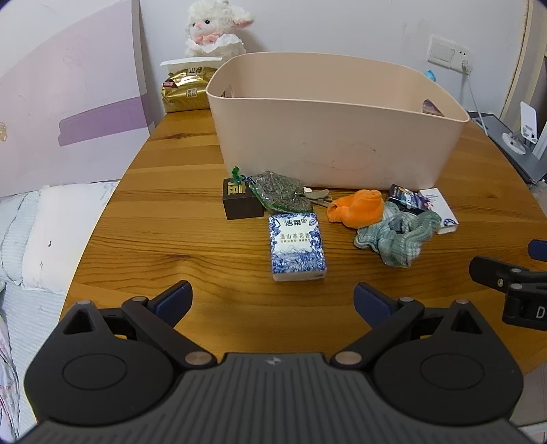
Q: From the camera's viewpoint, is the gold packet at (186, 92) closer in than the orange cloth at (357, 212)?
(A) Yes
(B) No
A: (B)
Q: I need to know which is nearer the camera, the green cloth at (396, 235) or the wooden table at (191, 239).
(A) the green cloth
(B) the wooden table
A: (A)
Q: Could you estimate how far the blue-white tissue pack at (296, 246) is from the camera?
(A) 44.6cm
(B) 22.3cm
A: (B)
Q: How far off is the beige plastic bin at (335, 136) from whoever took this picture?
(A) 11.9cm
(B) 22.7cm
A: (B)
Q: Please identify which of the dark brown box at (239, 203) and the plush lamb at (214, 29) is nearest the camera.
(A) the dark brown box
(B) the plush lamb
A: (A)
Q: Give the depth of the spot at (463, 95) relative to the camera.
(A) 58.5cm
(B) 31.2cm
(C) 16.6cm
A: (A)
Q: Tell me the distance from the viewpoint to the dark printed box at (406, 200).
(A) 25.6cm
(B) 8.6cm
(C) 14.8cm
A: (A)
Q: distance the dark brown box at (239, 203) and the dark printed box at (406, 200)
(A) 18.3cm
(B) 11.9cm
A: (A)
